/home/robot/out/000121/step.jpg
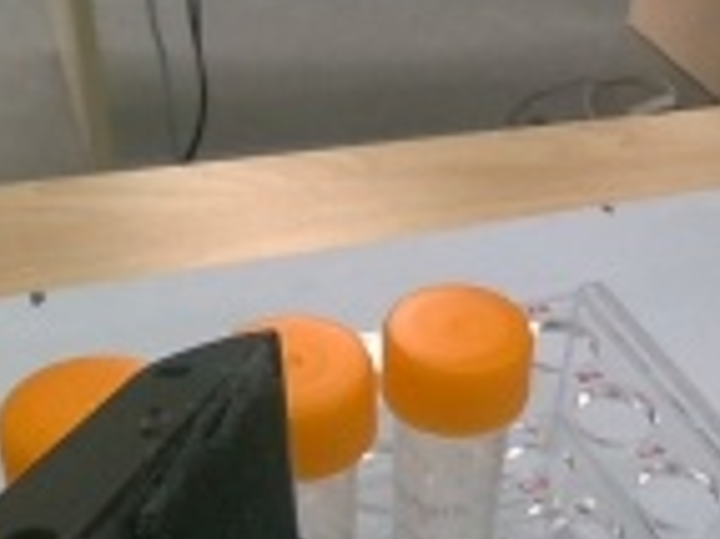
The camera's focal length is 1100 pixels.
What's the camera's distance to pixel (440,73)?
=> Around 213.2 cm
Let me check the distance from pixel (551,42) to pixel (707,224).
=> Around 194.2 cm
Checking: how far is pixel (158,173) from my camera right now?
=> Around 46.4 cm
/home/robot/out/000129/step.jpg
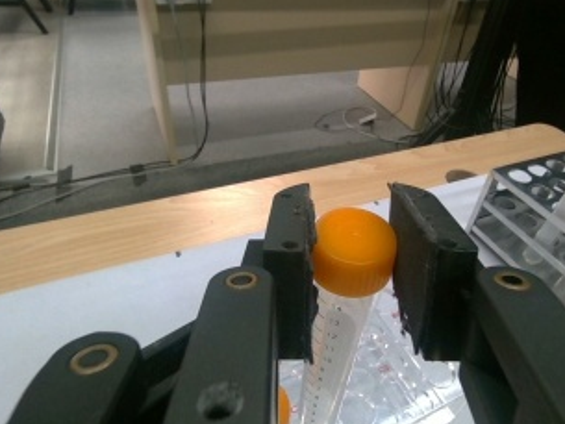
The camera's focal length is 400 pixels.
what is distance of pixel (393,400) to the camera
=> Around 24.8 cm
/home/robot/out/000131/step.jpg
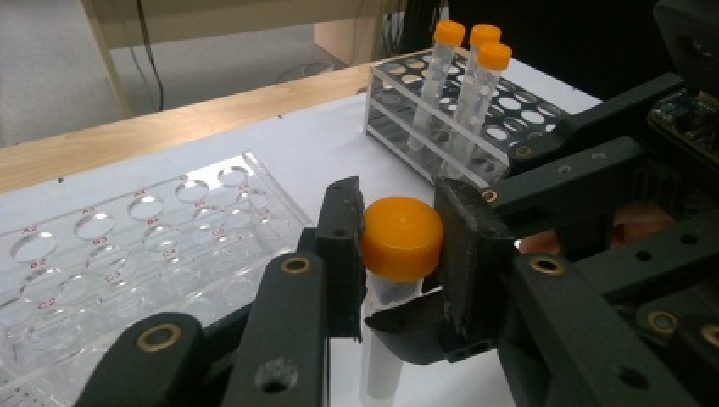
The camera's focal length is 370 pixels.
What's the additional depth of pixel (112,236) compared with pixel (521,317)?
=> Around 10.7 cm
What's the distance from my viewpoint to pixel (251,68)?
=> Around 196.1 cm
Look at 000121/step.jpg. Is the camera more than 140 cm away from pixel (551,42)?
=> Yep
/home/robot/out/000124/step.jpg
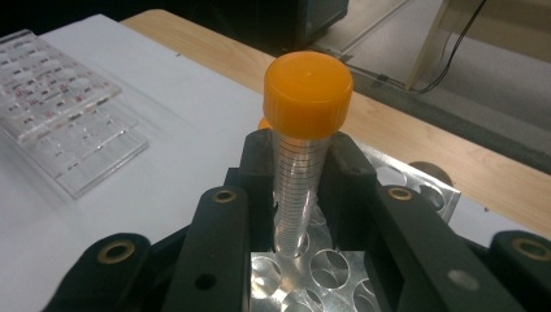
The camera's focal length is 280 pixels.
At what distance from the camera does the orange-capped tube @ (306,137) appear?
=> Around 6.9 cm
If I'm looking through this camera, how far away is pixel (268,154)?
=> Around 8.4 cm
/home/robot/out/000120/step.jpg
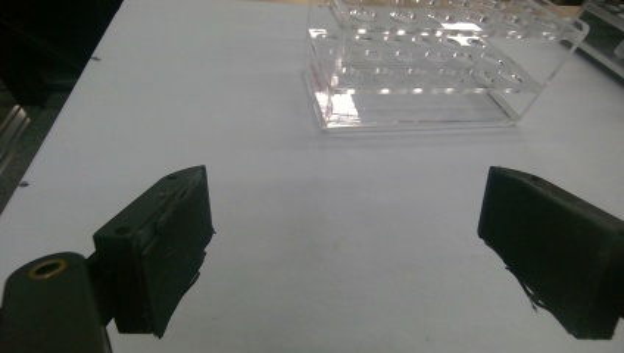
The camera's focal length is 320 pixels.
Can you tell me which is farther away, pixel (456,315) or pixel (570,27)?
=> Pixel (570,27)
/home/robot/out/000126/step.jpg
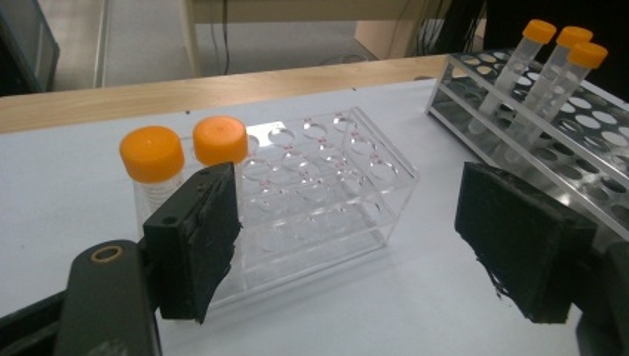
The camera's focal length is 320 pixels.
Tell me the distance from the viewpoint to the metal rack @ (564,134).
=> Around 24.9 cm
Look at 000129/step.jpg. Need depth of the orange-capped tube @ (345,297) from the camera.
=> Around 9.6 cm
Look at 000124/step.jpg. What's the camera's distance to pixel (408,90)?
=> Around 146.9 cm
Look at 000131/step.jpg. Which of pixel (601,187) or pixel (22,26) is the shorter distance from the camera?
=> Pixel (601,187)
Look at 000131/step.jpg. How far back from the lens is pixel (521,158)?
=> Around 12.5 cm
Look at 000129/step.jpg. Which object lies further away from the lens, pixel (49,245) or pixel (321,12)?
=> Pixel (321,12)
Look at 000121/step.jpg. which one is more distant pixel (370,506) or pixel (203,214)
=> Pixel (203,214)
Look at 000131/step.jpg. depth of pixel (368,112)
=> Around 36.5 cm
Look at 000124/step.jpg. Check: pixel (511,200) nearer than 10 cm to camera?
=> Nope
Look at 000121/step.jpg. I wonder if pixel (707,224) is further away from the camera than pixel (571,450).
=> Yep
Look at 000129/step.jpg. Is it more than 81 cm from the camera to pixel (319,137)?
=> Yep
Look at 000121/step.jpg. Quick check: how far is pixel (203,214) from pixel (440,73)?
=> Around 174.3 cm
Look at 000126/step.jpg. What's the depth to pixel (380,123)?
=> Around 36.0 cm
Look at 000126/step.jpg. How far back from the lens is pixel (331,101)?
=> Around 37.9 cm
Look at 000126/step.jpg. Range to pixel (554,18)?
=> Around 105.3 cm
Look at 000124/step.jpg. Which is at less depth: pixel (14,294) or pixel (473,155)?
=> Pixel (14,294)
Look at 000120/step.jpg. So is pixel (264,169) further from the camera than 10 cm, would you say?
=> Yep
